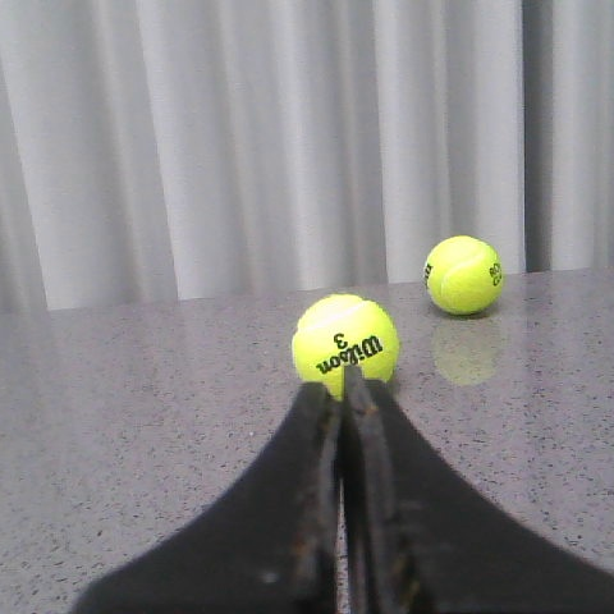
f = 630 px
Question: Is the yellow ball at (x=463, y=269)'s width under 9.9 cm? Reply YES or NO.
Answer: YES

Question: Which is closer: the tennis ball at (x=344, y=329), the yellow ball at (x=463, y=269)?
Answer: the tennis ball

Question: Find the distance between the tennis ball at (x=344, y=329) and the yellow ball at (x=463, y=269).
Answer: 176 mm

